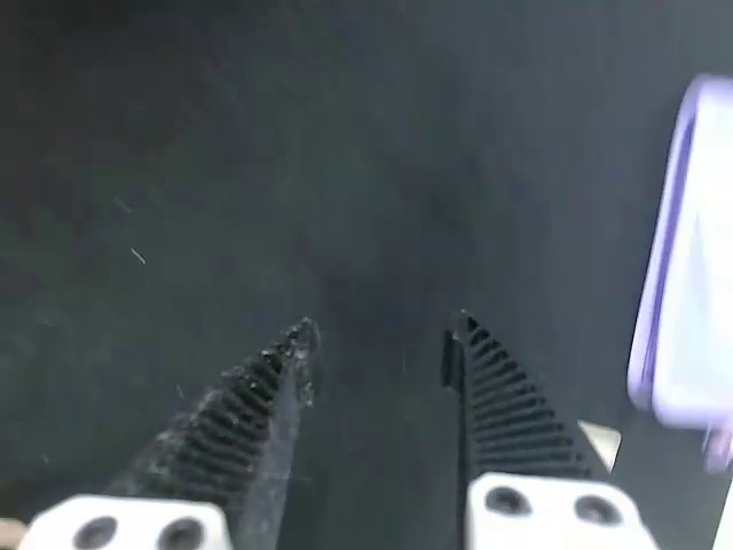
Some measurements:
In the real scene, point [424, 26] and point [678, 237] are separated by 19 cm, point to point.
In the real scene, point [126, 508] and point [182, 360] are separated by 12 cm, point to point.
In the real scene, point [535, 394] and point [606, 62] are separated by 25 cm, point to point.
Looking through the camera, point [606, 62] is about 29 cm away.
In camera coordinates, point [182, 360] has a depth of 19 cm.
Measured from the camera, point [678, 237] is 30 cm away.
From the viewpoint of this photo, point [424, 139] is 24 cm away.
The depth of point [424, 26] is 23 cm.
